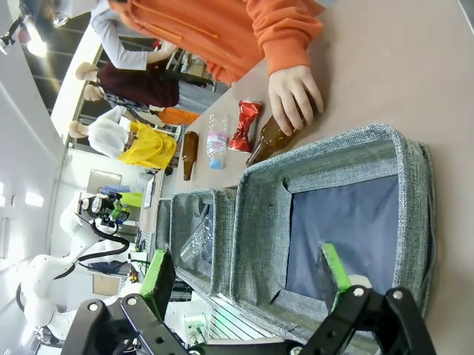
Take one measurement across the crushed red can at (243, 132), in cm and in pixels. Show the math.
Real size ≈ 11.8 cm
Endpoints: (239, 151), (252, 100)
Apparent size = √((252 - 239)² + (151 - 100)²) = 53 px
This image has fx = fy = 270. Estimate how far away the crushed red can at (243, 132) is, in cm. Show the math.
Depth = focal length × real size / apparent size = 270 × 11.8 / 53 = 60.1 cm
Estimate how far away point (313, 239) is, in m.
0.377
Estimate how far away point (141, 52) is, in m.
1.007
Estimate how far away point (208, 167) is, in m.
0.855
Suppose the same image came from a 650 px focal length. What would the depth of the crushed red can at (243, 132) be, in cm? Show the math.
Depth = focal length × real size / apparent size = 650 × 11.8 / 53 = 144.7 cm
